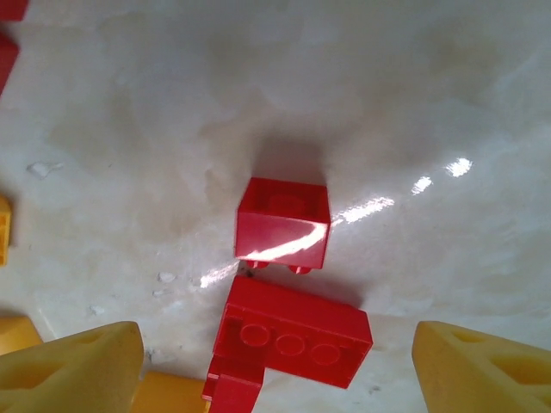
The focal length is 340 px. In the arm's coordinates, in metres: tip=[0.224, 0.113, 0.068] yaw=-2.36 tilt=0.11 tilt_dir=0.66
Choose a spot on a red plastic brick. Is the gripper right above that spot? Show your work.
Red plastic brick: at (284, 217)
Where the gripper would land: (286, 274)
Error right in the picture ≈ -0.002 m
Error up in the picture ≈ 0.023 m
Picture right, in the arm's axes = (cos(yaw), sin(yaw)) = (cos(-2.36), sin(-2.36)) = (-0.710, -0.704)
Picture up, in the arm's axes = (-sin(yaw), cos(yaw)) = (0.704, -0.710)
Move = error right × picture right + error up × picture up = -0.002 × (-0.710, -0.704) + 0.023 × (0.704, -0.710) = (0.018, -0.015) m
New position = tip + move = (0.224, 0.113) + (0.018, -0.015) = (0.242, 0.098) m
Length of the move = √(0.018² + (-0.015)²) = 0.023 m
Lined up (within 0.02 m)? 0.023 ≥ 0.02, so no
